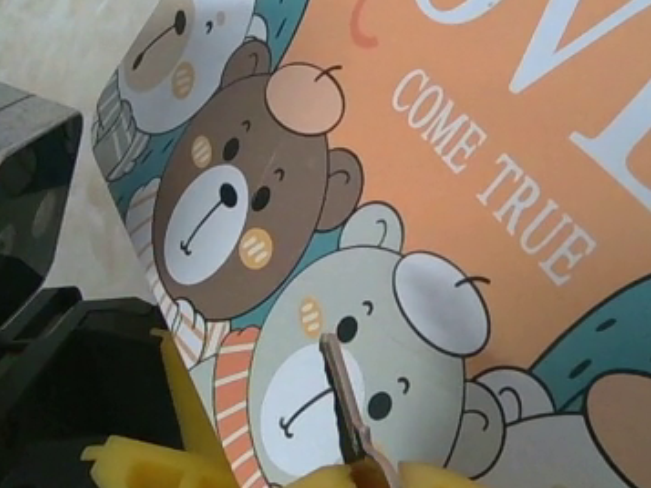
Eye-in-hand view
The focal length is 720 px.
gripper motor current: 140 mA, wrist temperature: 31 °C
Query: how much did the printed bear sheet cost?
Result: can't tell that from a photo
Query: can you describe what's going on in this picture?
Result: the camera is looking down at a printed surface with cartoon bears on an orange and teal background, along with some white lettering. yellow gripper parts show along the bottom, next to a thin brownish strip with a dark edge. some black and grey hardware sits on the left, and there's a pale surface behind it.
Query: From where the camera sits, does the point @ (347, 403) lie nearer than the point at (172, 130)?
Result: Yes.
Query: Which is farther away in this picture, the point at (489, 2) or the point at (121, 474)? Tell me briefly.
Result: I think the point at (121, 474).
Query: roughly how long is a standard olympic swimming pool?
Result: 50 metres
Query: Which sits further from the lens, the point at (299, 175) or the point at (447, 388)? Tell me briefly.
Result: I'd go with the point at (299, 175).
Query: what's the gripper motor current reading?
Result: 140 mA
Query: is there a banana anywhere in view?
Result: no, there isn't one
